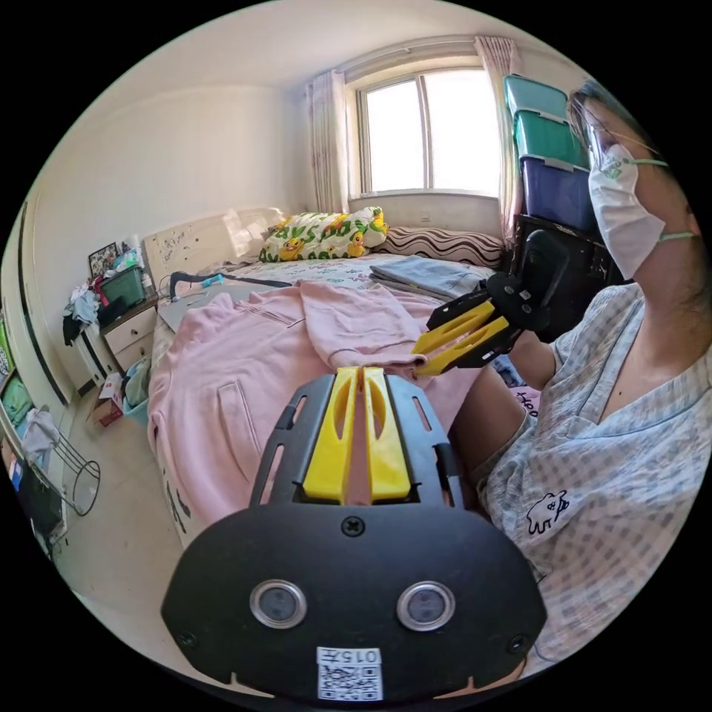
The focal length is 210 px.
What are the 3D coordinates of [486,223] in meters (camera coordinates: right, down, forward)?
(1.256, -1.357, 1.538)

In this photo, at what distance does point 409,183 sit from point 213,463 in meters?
3.077

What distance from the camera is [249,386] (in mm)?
349

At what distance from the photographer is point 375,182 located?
2.230 meters

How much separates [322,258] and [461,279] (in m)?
1.366

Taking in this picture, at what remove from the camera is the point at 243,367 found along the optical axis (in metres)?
0.401

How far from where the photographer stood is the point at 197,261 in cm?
192.1

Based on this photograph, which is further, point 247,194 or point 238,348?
point 247,194

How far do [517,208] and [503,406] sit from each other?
179.7cm

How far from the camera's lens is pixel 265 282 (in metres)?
1.198

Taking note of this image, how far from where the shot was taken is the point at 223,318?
0.628 metres

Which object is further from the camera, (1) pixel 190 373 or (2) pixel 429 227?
(2) pixel 429 227

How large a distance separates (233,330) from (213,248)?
2.441 metres

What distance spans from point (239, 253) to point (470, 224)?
109.78 inches

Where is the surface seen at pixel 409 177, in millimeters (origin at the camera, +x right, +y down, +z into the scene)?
(642, -2307, 1945)

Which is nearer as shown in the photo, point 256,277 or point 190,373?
point 190,373

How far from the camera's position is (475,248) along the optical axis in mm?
1455

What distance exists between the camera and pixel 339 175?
79.87 inches

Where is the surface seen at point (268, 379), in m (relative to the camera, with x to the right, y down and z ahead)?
(-0.168, 0.031, 0.371)

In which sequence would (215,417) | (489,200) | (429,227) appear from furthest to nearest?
(429,227), (489,200), (215,417)

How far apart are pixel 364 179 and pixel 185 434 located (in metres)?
3.327

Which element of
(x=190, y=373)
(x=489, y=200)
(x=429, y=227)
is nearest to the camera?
(x=190, y=373)

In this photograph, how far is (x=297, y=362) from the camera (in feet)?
1.363
